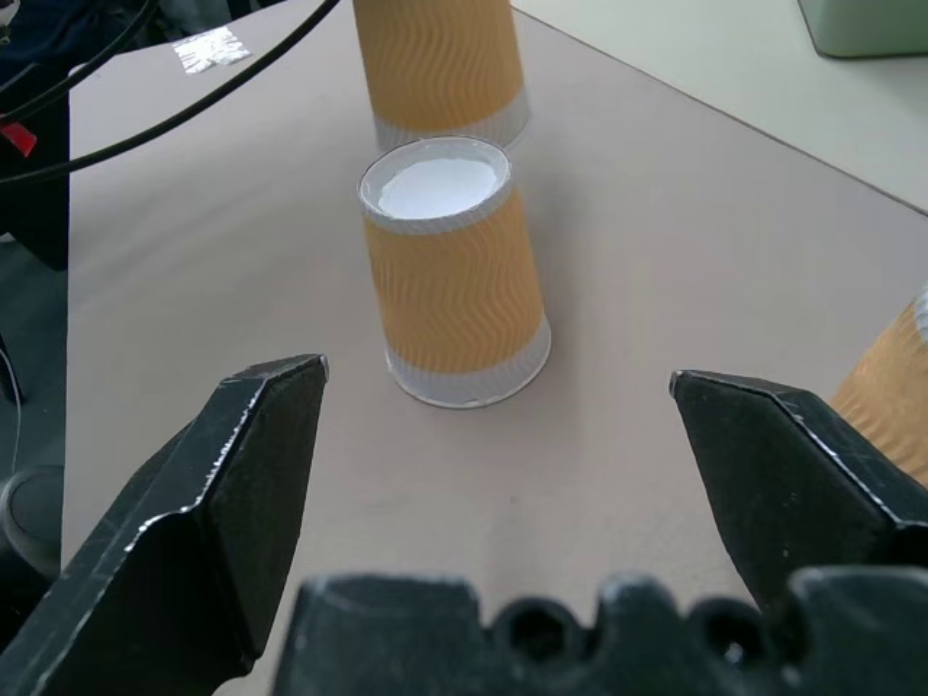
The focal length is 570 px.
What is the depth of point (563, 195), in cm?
32.9
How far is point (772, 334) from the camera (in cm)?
24.1
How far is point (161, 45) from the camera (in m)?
0.614
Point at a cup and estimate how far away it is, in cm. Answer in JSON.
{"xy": [450, 247], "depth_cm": 18.2}
